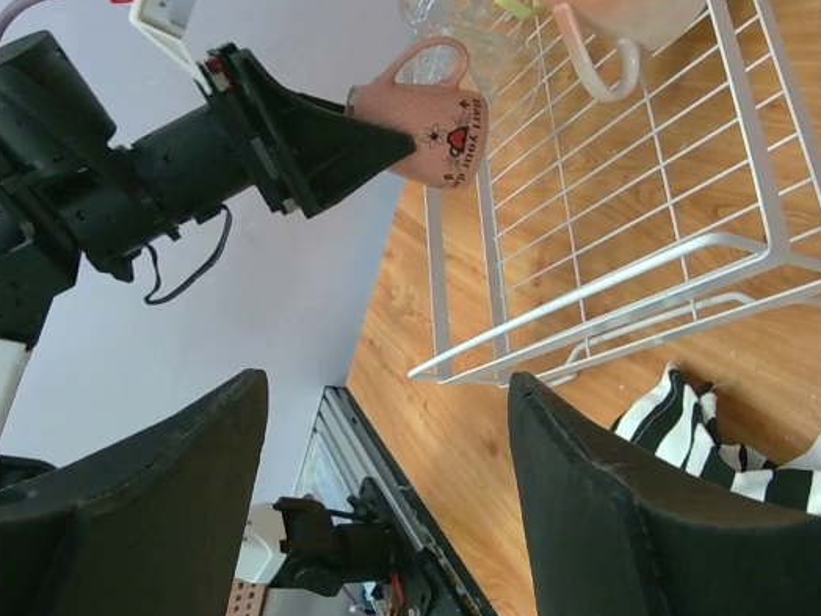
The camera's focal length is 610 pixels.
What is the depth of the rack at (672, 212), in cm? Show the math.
True size: about 27.2 cm
Opposite edges: (430, 263), (804, 106)
Size in the image = sqrt((804 - 430)^2 + (263 - 106)^2) = 406 px
Depth = focal length * true size / size in the image = 610 * 27.2 / 406 = 40.9 cm
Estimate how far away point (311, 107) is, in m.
0.354
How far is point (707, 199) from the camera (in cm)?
40.2
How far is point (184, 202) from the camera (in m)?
0.365
